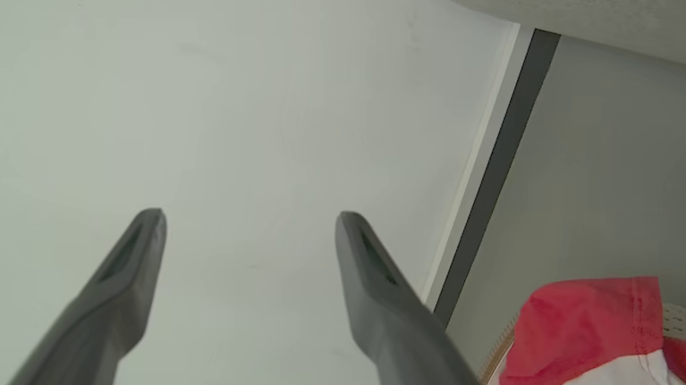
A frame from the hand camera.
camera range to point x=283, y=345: 30.9 inches
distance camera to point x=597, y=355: 16.3 inches
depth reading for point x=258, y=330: 29.5 inches
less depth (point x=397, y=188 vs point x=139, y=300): Point x=139, y=300
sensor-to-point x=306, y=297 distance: 29.4 inches
